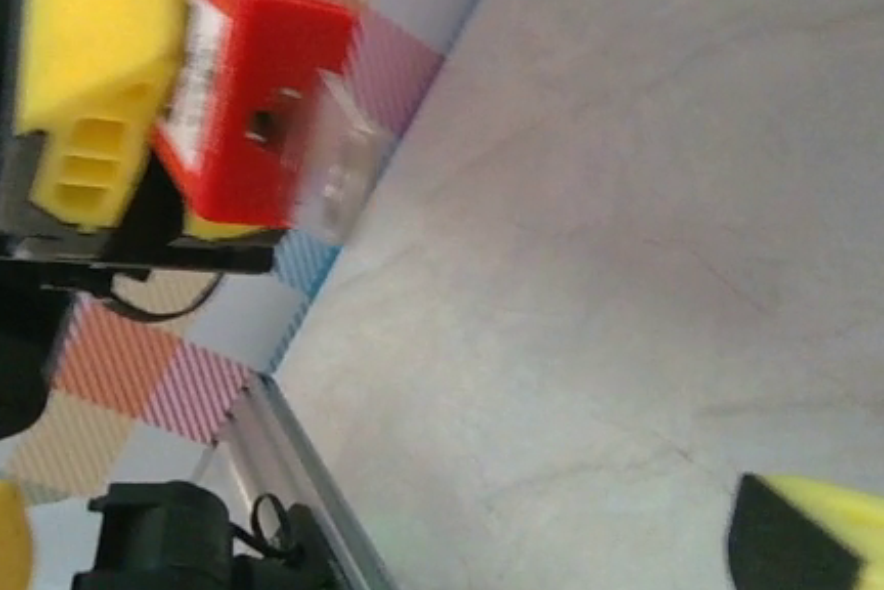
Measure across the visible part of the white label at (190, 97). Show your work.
True span ~ 2.7 cm
Edges: (179, 156), (210, 2)
Span in the image = sqrt((210 - 179)**2 + (156 - 2)**2) = 157 px
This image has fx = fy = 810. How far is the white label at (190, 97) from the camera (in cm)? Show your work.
Depth = focal length * true span / span in the image = 810 * 2.7 / 157 = 13.9 cm
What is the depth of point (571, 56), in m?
0.544
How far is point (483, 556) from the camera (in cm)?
39.8
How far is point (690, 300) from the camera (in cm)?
36.4
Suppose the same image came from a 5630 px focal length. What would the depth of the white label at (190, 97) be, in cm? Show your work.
Depth = focal length * true span / span in the image = 5630 * 2.7 / 157 = 96.8 cm
